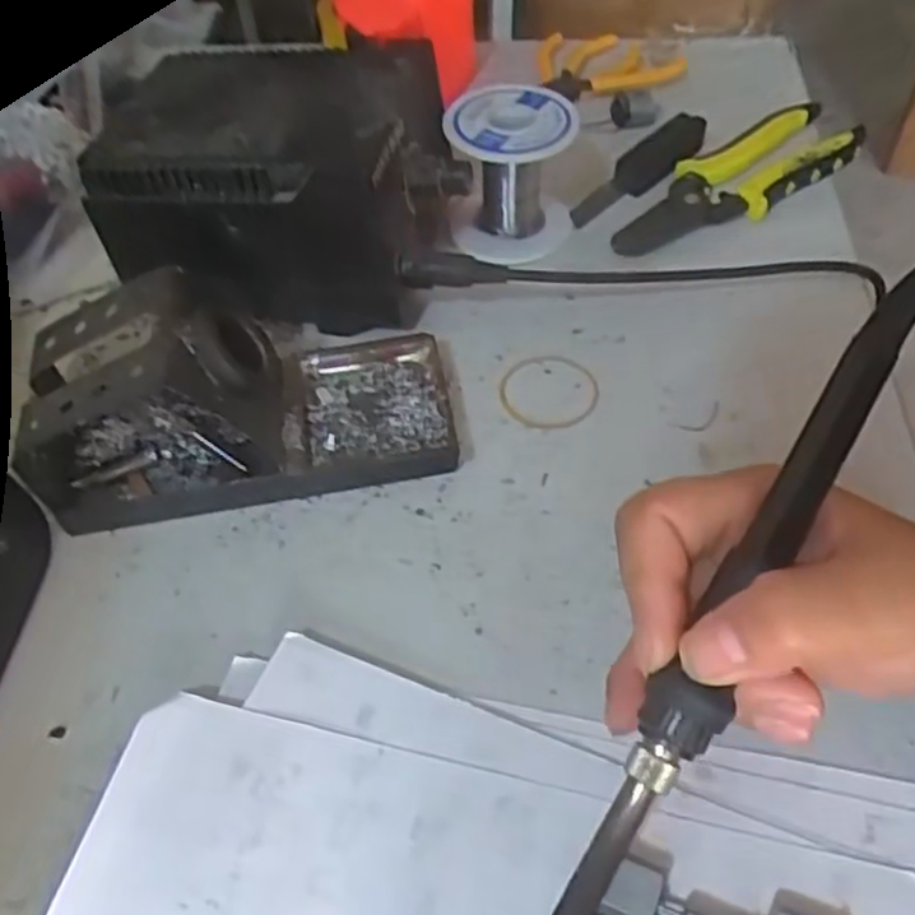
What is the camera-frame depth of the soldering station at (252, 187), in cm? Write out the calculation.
Edge pixels: (80, 177), (472, 177)
True size across the view ≈ 18.8 cm
Size in the image = 472 − 80 = 392 px
Focal length ≈ 870 px
Depth = focal length × true size ÷ size in the image = 870 × 18.8 ÷ 392 = 41.7 cm
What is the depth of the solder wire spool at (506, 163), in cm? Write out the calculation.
Edge pixels: (510, 84), (510, 264)
True size across the view ≈ 9.2 cm
Size in the image = 264 − 84 = 180 px
Depth = focal length × true size ÷ size in the image = 870 × 9.2 ÷ 180 = 44.5 cm
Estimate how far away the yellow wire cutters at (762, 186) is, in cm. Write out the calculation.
Edge pixels: (619, 255), (861, 125)
True size across the view ≈ 14.7 cm
Size in the image = √((861 − 619)² + (255 − 125)²) = 275 px
Depth = focal length × true size ÷ size in the image = 870 × 14.7 ÷ 275 = 46.5 cm
